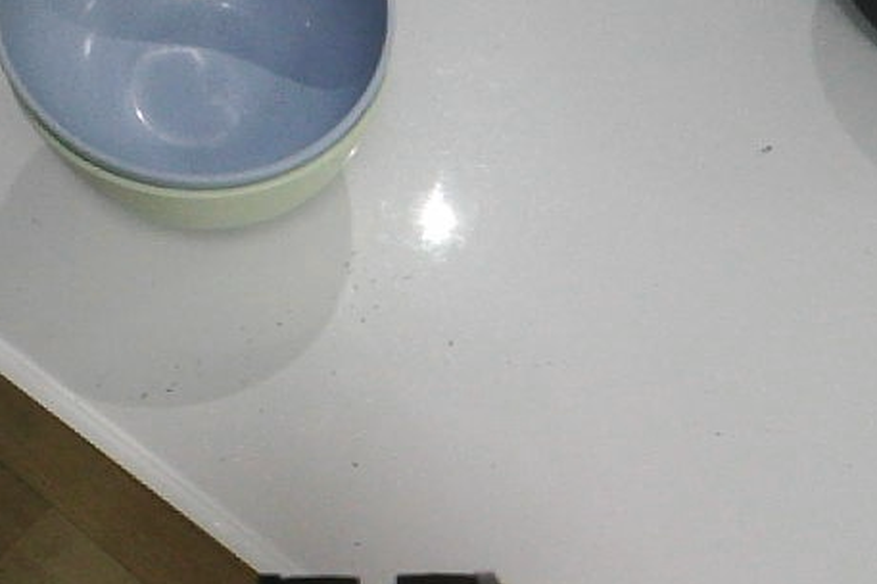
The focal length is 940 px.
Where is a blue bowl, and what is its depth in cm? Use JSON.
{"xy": [185, 70], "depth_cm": 37.3}
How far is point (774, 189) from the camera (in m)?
0.397
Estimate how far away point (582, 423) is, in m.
0.351
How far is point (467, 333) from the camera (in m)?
0.362
